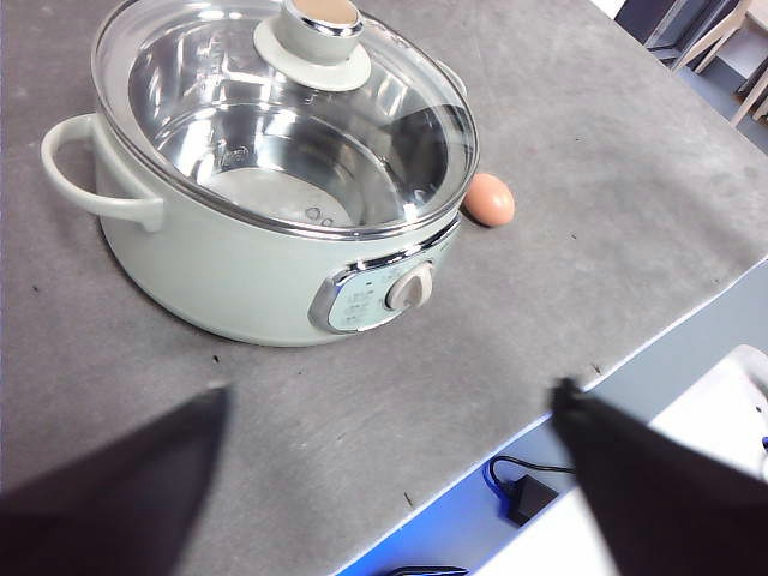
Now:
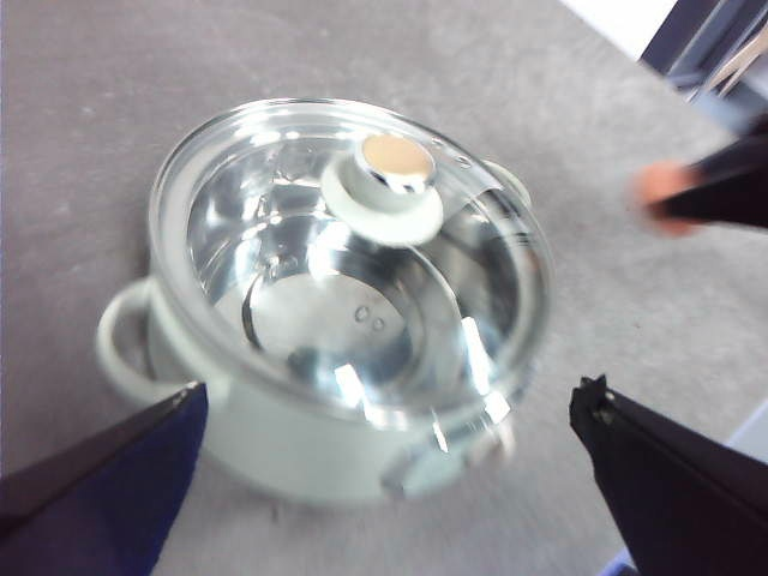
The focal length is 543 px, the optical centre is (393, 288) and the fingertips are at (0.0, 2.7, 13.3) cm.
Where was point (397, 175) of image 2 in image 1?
[326, 22]
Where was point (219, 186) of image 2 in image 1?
[164, 59]
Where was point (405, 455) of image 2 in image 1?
[327, 281]
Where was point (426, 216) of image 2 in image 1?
[354, 69]
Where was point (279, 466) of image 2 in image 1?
[214, 297]
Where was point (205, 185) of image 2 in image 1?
[149, 49]
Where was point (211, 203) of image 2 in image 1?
[158, 75]
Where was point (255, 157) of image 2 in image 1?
[199, 35]
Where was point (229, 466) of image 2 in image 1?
[171, 308]
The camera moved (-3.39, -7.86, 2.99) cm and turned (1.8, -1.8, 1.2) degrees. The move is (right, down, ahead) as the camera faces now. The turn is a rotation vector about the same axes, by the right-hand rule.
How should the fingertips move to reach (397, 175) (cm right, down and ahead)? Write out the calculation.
Match in image 1: (326, 22)
Lens distortion: small
With the camera's turn undone = (326, 22) rotated by (-1.8, 1.8, -1.2) degrees = (339, 45)
Shift in y = 45 − 175 = -130 px
Pixels from centre = 45 − 288 = -243 px
Depth = (focal length × move down − pixels from centre × move ahead) ÷ shift = (543 × (-7.86) − (-243) × 2.99) ÷ (-130) = (-4267.98 − (-726.57)) ÷ (-130) = -3541.41 ÷ (-130) = 27.2 cm
Right of the camera = (x − centre x) × depth ÷ focal length = (397 − 393) × 27.2 ÷ 543 = 0.2 cm
Down from the camera = (y − centre y) × depth ÷ focal length = (175 − 288) × 27.2 ÷ 543 = -5.7 cm
From the fingertips = (right, down, depth) − fingertips = (0.2, -5.7, 27.2) − (0.0, 2.7, 13.3) = (0.2, -8.4, 13.9) cm
Is that point where the fingertips would close? no
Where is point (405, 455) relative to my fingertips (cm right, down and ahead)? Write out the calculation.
Match in image 1: (327, 281)
Lens distortion: small
With the camera's turn undone = (327, 281) rotated by (-1.8, 1.8, -1.2) degrees = (344, 299)
Shift in y = 299 − 455 = -156 px
Pixels from centre = 299 − 288 = 11 px
Depth = (focal length × move down − pixels from centre × move ahead) ÷ shift = (543 × (-7.86) − 11 × 2.99) ÷ (-156) = (-4267.98 − 32.89) ÷ (-156) = -4300.87 ÷ (-156) = 27.6 cm
Right of the camera = (x − centre x) × depth ÷ focal length = (405 − 393) × 27.6 ÷ 543 = 0.6 cm
Down from the camera = (y − centre y) × depth ÷ focal length = (455 − 288) × 27.6 ÷ 543 = 8.5 cm
From the fingertips = (right, down, depth) − fingertips = (0.6, 8.5, 27.6) − (0.0, 2.7, 13.3) = (0.6, 5.8, 14.3) cm
Is that point where the fingertips would close? no
